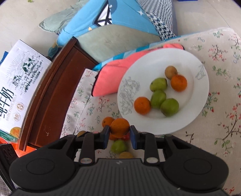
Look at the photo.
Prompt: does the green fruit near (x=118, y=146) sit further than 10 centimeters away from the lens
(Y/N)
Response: Y

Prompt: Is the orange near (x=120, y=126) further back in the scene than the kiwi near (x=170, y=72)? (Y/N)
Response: N

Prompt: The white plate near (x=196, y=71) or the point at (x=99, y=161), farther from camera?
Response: The white plate near (x=196, y=71)

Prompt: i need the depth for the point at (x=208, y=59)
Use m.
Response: Roughly 0.18 meters

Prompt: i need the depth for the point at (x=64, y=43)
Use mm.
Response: Roughly 458 millimeters

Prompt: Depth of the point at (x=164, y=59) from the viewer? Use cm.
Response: Roughly 24 centimeters

